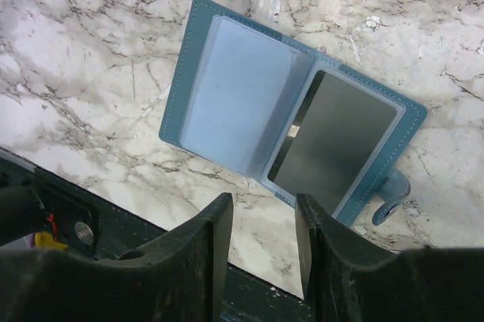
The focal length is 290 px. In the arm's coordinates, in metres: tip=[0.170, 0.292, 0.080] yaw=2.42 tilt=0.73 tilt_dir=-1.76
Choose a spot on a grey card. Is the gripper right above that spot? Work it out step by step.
Grey card: at (340, 151)
Going straight down, the gripper lands at: (302, 169)
Gap right in the picture ≈ 0.026 m
Gap up in the picture ≈ 0.015 m
Picture right, in the arm's axes = (cos(yaw), sin(yaw)) = (cos(2.42), sin(2.42)) = (-0.751, 0.661)
Picture up, in the arm's axes = (-sin(yaw), cos(yaw)) = (-0.661, -0.751)
Move = gap right × picture right + gap up × picture up = 0.026 × (-0.751, 0.661) + 0.015 × (-0.661, -0.751) = (-0.029, 0.006) m
New position = tip + move = (0.170, 0.292) + (-0.029, 0.006) = (0.141, 0.298) m
Distance to move = √((-0.029)² + 0.006²) = 0.030 m
Lined up (within 0.02 m)? 0.030 ≥ 0.02, so no
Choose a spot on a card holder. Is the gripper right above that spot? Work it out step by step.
Card holder: at (233, 101)
Going straight down, the gripper lands at: (302, 169)
Gap right in the picture ≈ -0.045 m
Gap up in the picture ≈ 0.045 m
Picture right, in the arm's axes = (cos(yaw), sin(yaw)) = (cos(2.42), sin(2.42)) = (-0.751, 0.661)
Picture up, in the arm's axes = (-sin(yaw), cos(yaw)) = (-0.661, -0.751)
Move = gap right × picture right + gap up × picture up = -0.045 × (-0.751, 0.661) + 0.045 × (-0.661, -0.751) = (0.004, -0.064) m
New position = tip + move = (0.170, 0.292) + (0.004, -0.064) = (0.174, 0.228) m
Distance to move = √(0.004² + (-0.064)²) = 0.064 m
Lined up (within 0.02 m)? 0.064 ≥ 0.02, so no
